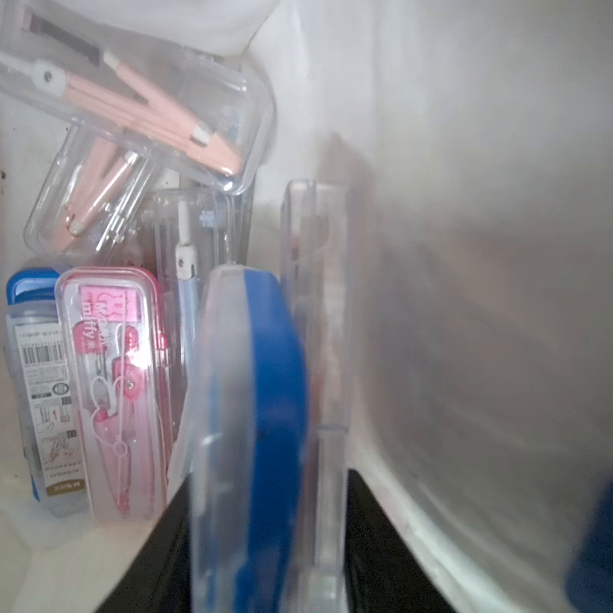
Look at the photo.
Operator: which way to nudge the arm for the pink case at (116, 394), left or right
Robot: left
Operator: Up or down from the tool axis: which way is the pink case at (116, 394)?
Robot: down
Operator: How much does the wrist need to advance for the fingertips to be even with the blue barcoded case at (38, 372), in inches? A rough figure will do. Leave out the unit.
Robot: 3
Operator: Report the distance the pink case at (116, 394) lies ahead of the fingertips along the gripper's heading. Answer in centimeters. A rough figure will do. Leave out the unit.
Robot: 7
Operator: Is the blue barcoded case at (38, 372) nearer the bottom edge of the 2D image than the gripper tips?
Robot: no
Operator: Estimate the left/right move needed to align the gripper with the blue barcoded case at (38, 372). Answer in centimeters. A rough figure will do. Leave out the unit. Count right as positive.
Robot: -12
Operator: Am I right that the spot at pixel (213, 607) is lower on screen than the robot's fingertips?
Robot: yes
